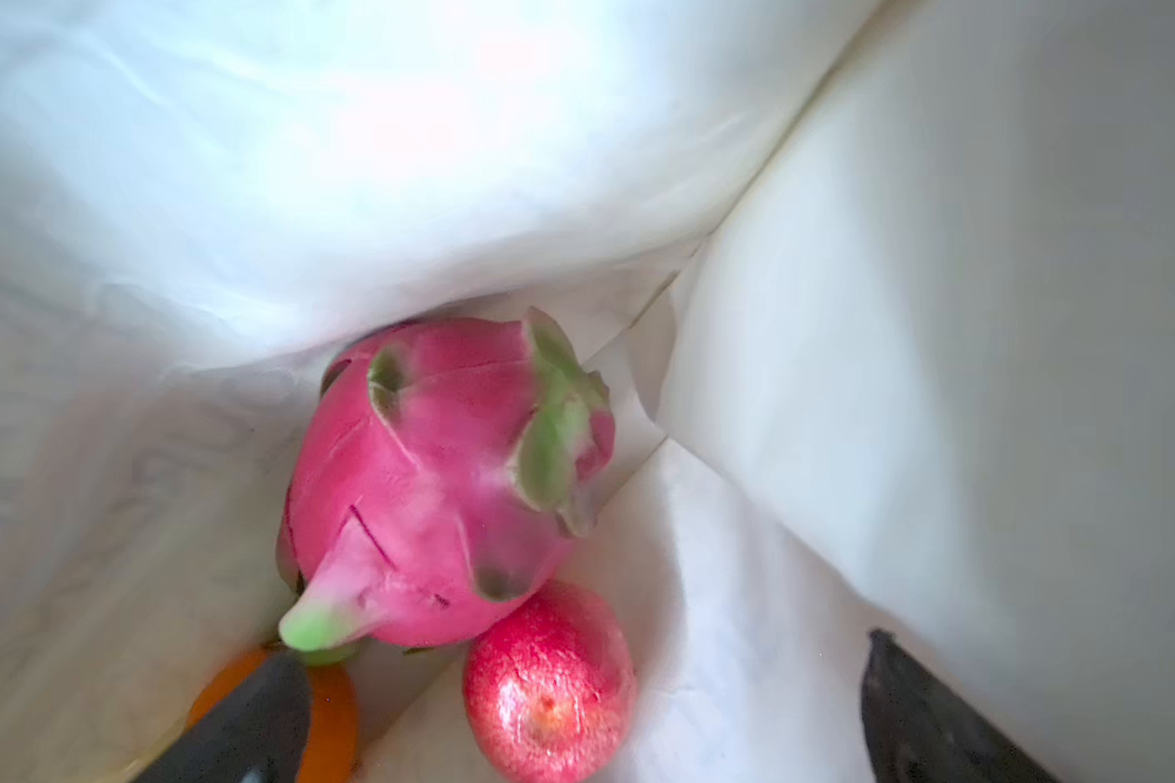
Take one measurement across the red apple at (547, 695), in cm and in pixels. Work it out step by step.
True size ≈ 5.5 cm
Endpoints: (480, 748), (623, 637)
Apparent size = sqrt((623 - 480)^2 + (748 - 637)^2) = 181 px
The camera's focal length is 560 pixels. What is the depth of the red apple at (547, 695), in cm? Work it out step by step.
Depth = focal length * true size / apparent size = 560 * 5.5 / 181 = 17.0 cm
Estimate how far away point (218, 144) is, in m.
0.07
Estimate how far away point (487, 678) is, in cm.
17.5
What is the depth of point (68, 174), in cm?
7.3
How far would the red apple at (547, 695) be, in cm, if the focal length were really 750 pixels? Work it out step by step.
Depth = focal length * true size / apparent size = 750 * 5.5 / 181 = 22.8 cm
